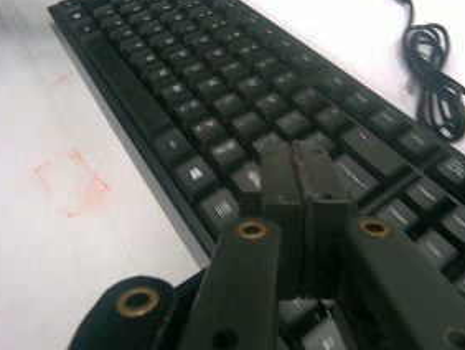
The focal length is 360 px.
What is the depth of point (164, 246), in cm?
16.8
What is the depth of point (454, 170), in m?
0.17
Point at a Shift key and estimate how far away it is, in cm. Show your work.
Pixel: (366, 147)
Edge pixels: (346, 132), (398, 174)
Apparent size = √((398 - 346)² + (174 - 132)²) = 67 px
Real size ≈ 3.2 cm
Distance from the camera = focal length × real size / apparent size = 360 × 3.2 / 67 = 17.2 cm
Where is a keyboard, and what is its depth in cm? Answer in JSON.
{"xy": [218, 89], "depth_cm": 20.8}
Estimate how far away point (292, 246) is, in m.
0.08
